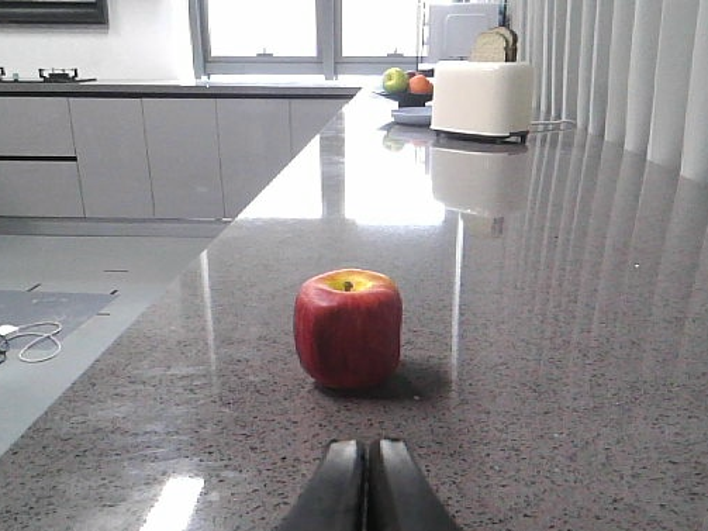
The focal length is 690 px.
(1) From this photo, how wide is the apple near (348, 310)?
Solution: ~6.3cm.
